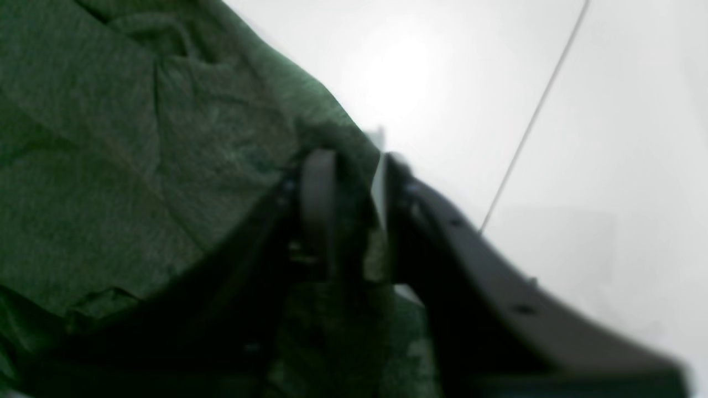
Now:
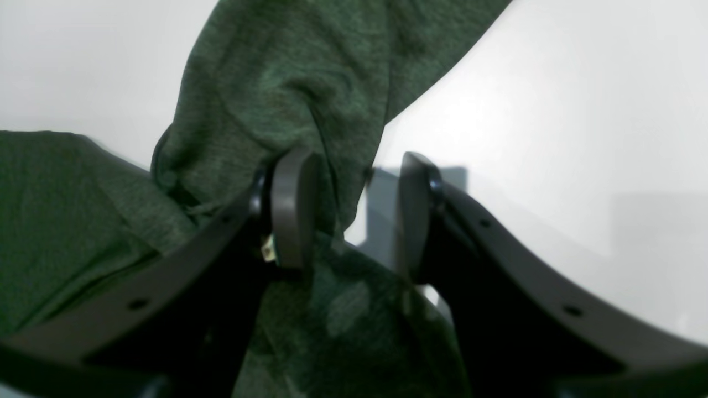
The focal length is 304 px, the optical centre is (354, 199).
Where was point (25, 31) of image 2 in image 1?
out of view
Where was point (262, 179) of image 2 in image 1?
moved
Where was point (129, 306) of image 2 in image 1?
on the gripper
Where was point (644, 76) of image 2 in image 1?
out of view
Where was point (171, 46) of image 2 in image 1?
out of view
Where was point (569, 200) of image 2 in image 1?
[305, 48]
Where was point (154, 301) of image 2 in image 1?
on the gripper
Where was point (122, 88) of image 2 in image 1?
out of view
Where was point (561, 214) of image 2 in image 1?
[297, 59]
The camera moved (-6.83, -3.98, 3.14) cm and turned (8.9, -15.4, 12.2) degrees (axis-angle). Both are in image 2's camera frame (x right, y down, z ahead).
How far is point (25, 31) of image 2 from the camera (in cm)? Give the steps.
Same point in image 1: out of view, so can't triangulate
Depth by eye ≈ 15.6 cm
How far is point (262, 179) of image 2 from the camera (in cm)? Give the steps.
Same point in image 1: it moved, so can't triangulate
Depth by eye ≈ 8.7 cm
